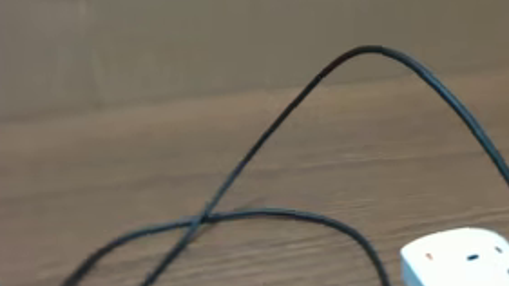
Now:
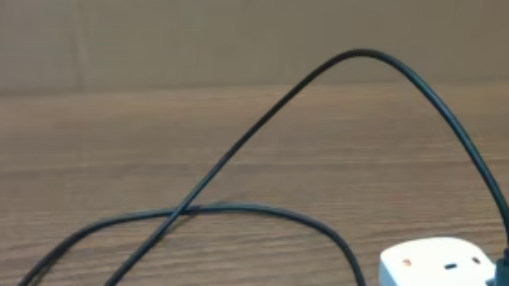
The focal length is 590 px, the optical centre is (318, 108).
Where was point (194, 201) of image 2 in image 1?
[215, 209]
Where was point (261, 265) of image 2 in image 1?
[284, 268]
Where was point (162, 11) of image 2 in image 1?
[170, 24]
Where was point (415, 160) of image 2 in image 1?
[432, 152]
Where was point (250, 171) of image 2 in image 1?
[270, 175]
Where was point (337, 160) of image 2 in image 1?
[354, 158]
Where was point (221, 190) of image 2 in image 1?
[242, 197]
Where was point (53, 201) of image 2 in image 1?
[76, 219]
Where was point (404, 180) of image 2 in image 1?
[423, 173]
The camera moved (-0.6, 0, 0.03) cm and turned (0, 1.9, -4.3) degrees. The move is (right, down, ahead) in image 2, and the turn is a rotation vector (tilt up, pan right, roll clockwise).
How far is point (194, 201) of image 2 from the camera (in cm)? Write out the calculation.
Same point in image 1: (215, 209)
Lens distortion: small
Corrected for the turn = (215, 209) rotated by (0, -1.9, 4.3) degrees = (187, 201)
Parallax in x = 187 − 194 = -7 px, too small to triangulate
Depth ≈ 44.9 cm
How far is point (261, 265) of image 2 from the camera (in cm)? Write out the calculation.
Same point in image 1: (284, 268)
Lens distortion: small
Corrected for the turn = (284, 268) rotated by (0, -1.9, 4.3) degrees = (252, 265)
Parallax in x = 252 − 261 = -9 px, too small to triangulate
Depth ≈ 38.5 cm
